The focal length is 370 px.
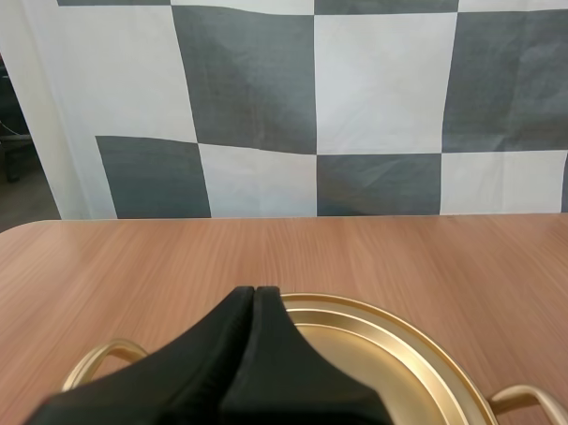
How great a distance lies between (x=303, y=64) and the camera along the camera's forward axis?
16.56 inches

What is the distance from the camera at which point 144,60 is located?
440 mm

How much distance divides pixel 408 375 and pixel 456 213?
1.085 ft

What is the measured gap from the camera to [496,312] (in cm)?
31.0

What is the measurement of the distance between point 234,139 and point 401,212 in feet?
0.776

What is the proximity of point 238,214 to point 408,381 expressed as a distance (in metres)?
0.371

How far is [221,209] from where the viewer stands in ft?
1.743

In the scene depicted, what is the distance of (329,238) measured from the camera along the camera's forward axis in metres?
0.421

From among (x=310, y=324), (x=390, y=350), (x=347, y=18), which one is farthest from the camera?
(x=347, y=18)

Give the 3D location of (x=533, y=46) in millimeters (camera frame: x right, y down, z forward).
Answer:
(283, -189, 398)

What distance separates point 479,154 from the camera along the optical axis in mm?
447

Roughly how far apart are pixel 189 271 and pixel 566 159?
0.473 m

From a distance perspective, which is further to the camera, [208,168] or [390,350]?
[208,168]

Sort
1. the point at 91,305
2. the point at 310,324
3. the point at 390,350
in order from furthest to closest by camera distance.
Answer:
the point at 91,305
the point at 310,324
the point at 390,350

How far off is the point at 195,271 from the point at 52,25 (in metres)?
0.346

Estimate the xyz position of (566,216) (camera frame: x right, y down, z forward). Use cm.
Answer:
(35.6, 0.5, 44.3)

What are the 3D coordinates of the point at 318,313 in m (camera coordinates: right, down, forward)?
(0.021, 0.063, 0.227)

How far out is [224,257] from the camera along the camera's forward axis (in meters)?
0.395

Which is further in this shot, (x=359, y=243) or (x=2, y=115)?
(x=2, y=115)

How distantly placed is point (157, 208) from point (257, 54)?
0.906 ft

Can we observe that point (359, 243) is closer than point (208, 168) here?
Yes

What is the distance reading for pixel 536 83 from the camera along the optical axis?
41.3cm

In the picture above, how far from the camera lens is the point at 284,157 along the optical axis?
46.4 cm
